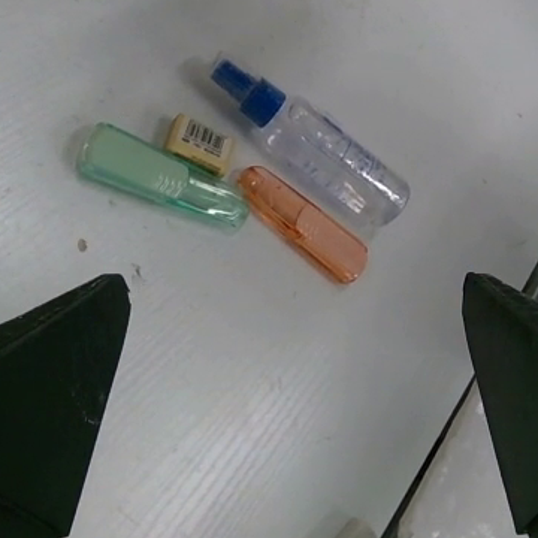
Camera's view: is leftward or rightward the way to push the bottle located at (341, 172) so it ends up touching the small eraser located at (195, 142)? Answer in JSON.
Answer:
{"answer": "leftward"}
If the small eraser located at (195, 142) drifted to the left in the image, would it gain clearance from the bottle located at (341, 172)? Answer in JSON.
Answer:
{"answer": "yes"}
